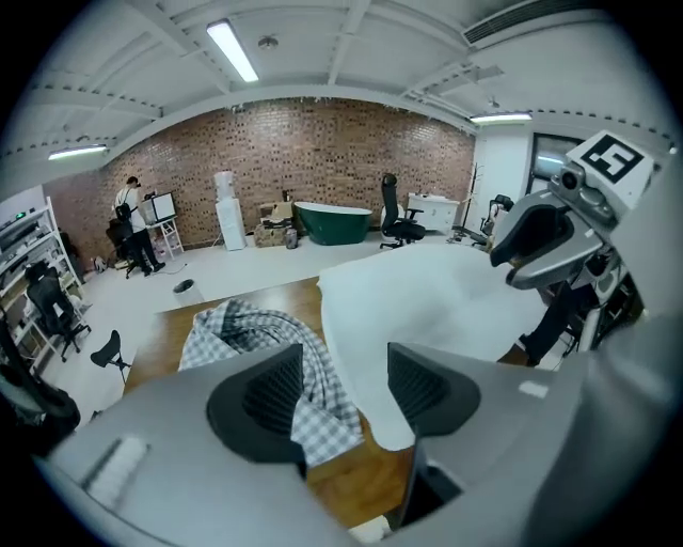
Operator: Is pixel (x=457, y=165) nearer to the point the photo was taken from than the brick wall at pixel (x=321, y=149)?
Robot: no
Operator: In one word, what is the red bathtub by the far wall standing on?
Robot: Floor (the bathtub is green, not red).
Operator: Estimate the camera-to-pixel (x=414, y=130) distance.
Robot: 252 cm
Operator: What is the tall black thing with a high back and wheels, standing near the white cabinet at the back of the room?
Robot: An office chair.
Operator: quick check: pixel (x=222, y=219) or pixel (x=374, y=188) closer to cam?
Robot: pixel (x=222, y=219)
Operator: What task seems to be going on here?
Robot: A robot seems to be handling or folding cloths on a wooden table.
